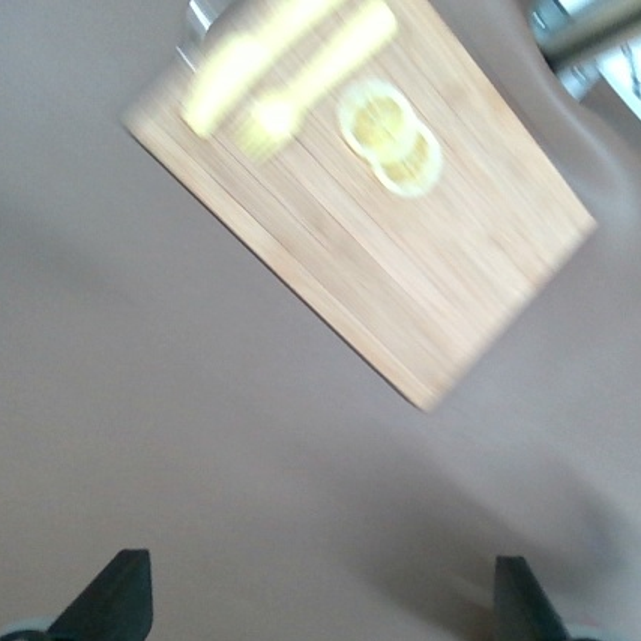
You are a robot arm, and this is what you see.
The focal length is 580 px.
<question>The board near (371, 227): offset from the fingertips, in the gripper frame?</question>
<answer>right by 19 mm, then up by 149 mm, then forward by 331 mm</answer>
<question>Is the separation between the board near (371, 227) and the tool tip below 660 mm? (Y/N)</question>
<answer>Y</answer>
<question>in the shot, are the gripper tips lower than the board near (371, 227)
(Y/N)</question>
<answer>Y</answer>
